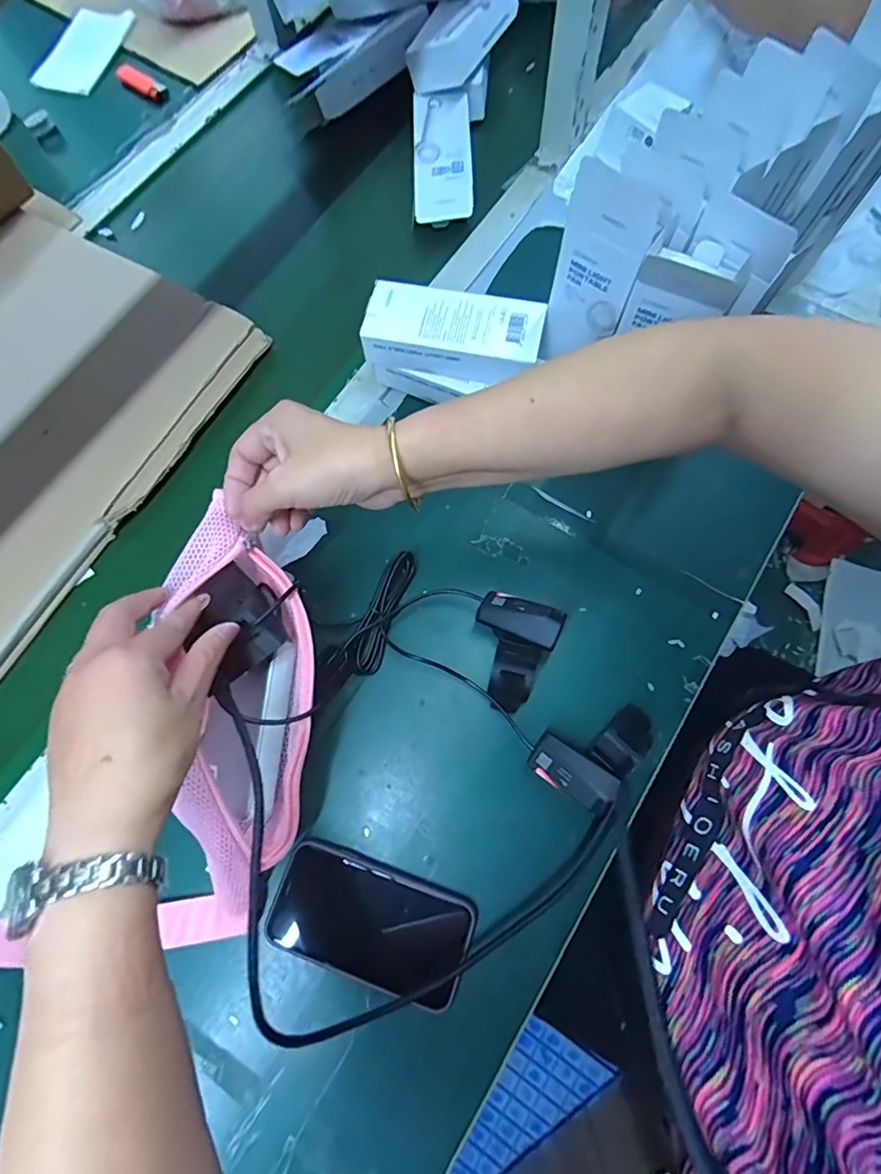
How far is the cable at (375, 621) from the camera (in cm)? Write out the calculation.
Endpoints: (402, 552), (355, 675)
Actual span: about 11.6 cm
Span in the image = sqrt((402 - 355)^2 + (675 - 552)^2) = 132 px
Focal length: about 520 px
Distance from the camera = focal length * actual span / span in the image = 520 * 11.6 / 132 = 45.7 cm
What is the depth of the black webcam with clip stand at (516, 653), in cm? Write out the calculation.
Endpoints: (556, 608), (505, 711)
Actual span: about 9.7 cm
Span in the image = sqrt((556 - 505)^2 + (711 - 608)^2) = 115 px
Distance from the camera = focal length * actual span / span in the image = 520 * 9.7 / 115 = 43.9 cm
